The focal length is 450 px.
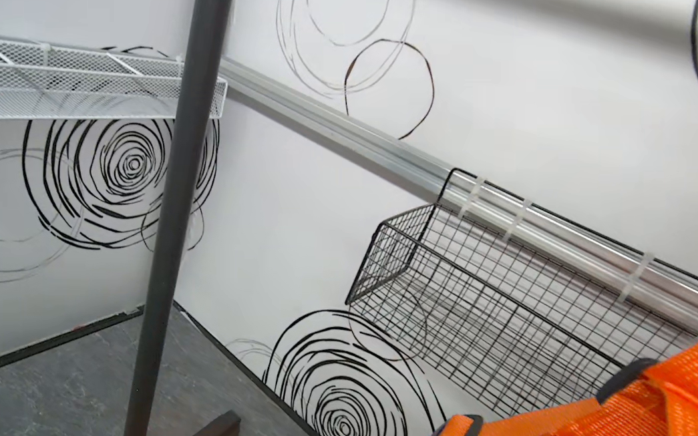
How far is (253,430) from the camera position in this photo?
632 millimetres

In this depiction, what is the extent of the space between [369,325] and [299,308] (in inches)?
4.90

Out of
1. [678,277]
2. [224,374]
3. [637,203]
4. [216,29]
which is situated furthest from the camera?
[224,374]

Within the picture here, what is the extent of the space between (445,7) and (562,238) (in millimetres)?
264

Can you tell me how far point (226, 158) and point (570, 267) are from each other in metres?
0.52

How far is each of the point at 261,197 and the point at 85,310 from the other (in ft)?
1.21

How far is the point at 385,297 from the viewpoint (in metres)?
0.63

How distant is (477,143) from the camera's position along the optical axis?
55.1cm

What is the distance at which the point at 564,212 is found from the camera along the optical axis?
517mm

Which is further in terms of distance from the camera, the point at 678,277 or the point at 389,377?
the point at 389,377

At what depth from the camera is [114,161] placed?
0.65 meters

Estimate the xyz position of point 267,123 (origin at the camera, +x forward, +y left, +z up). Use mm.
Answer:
(697, 131, 133)

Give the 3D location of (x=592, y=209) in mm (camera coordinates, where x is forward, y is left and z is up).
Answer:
(505, -236, 3)

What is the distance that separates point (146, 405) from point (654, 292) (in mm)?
473

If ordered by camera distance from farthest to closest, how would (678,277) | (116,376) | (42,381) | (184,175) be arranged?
(116,376)
(42,381)
(678,277)
(184,175)

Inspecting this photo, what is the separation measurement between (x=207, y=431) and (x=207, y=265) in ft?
1.07

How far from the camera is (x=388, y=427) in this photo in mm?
659

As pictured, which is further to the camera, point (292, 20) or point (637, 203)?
point (292, 20)

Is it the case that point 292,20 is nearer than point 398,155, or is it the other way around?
point 398,155

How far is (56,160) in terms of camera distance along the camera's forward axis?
22.54 inches

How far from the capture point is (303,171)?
67.5 centimetres

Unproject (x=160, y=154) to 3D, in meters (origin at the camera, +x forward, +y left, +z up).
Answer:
(0.728, 0.321, 0.100)

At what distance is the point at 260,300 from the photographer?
0.75m
